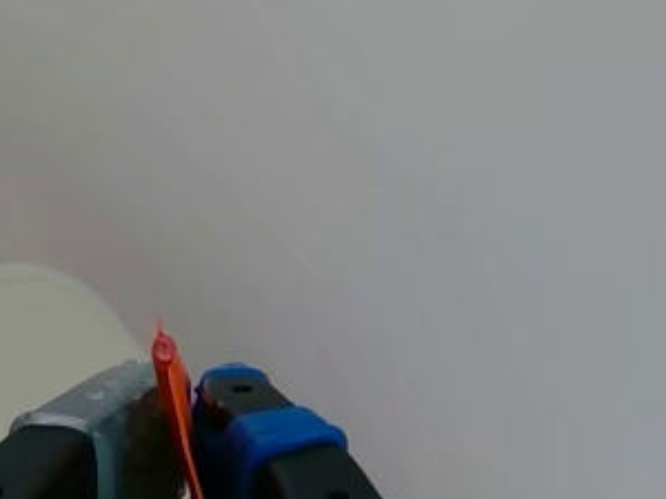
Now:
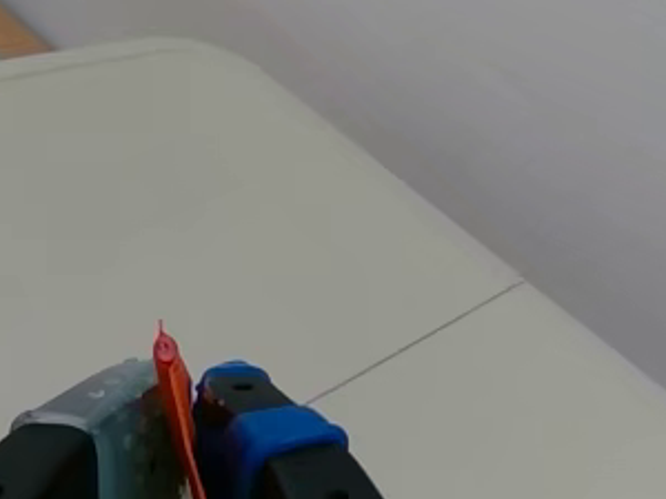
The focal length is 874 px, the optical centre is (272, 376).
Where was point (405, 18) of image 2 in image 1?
[232, 268]
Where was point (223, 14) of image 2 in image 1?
[86, 213]
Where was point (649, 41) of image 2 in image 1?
[407, 344]
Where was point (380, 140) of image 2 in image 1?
[200, 354]
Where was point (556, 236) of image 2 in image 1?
hidden
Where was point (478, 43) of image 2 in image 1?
[285, 305]
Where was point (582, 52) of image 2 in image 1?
[360, 337]
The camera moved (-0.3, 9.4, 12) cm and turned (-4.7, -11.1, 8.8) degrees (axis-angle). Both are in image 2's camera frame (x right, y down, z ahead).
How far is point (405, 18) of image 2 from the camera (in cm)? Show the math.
Match in image 1: (232, 268)
Lens distortion: small
Without the rotation = (232, 268) rotated by (4.7, 11.1, -8.8) degrees = (380, 188)
Disparity in y = 188 - 18 = 170 px
Pixels from centre = 188 - 376 = -188 px
Depth = (focal length · move down - pixels from centre · move ahead) / disparity = (874 · 9.4 - (-188) · 12) / 170 = (8215.6 - (-2256)) / 170 = 10471.6 / 170 = 61.6 cm
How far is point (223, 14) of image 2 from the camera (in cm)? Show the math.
Match in image 1: (86, 213)
Lens distortion: small
Without the rotation = (86, 213) rotated by (4.7, 11.1, -8.8) degrees = (228, 160)
Disparity in y = 160 - 14 = 146 px
Pixels from centre = 160 - 376 = -216 px
Depth = (focal length · move down - pixels from centre · move ahead) / disparity = (874 · 9.4 - (-216) · 12) / 146 = (8215.6 - (-2592)) / 146 = 10807.6 / 146 = 74.0 cm
